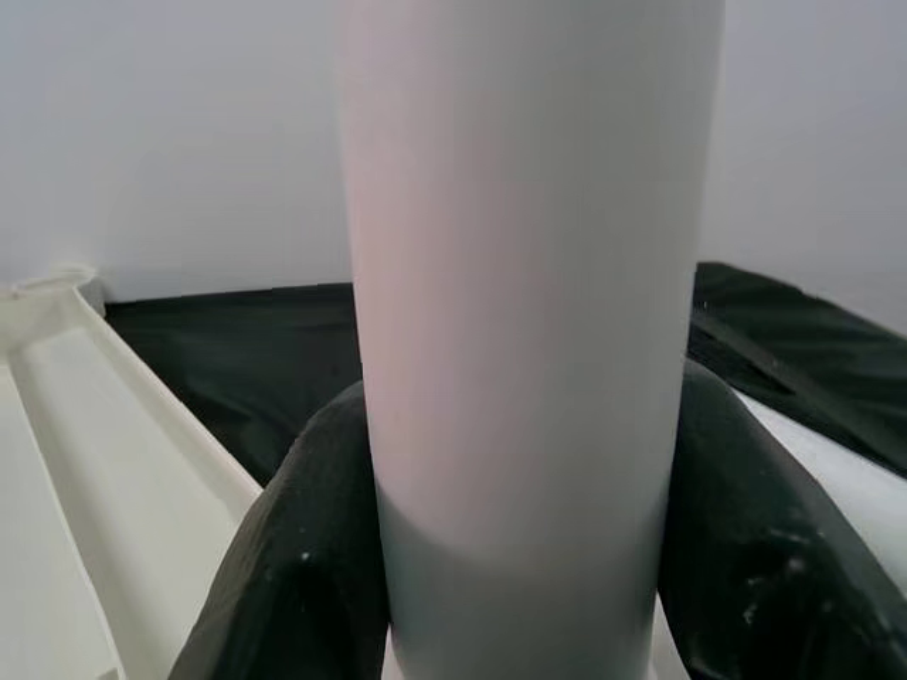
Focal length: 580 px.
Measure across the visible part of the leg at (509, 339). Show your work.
True span ~ 3.5 cm
Edges: (360, 339), (686, 339)
Span in the image = 686 - 360 = 326 px
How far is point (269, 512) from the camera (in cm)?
6.1
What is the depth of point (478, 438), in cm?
5.6
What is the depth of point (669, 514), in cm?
6.5
